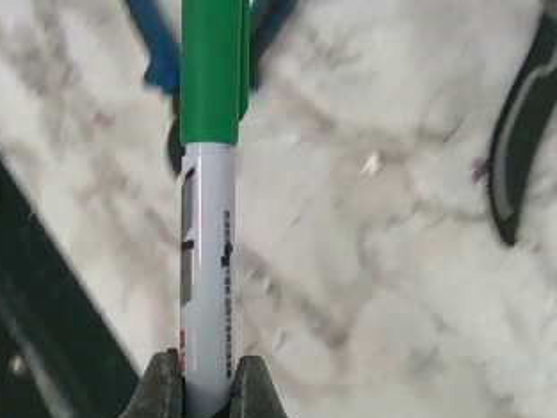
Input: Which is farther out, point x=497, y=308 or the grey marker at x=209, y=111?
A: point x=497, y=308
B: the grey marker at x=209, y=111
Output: A
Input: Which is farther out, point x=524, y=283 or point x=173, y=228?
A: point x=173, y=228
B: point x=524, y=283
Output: A
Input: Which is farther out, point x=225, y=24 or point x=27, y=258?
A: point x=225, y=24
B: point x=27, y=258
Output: B
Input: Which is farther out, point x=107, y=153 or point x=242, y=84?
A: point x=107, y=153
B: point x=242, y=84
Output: A
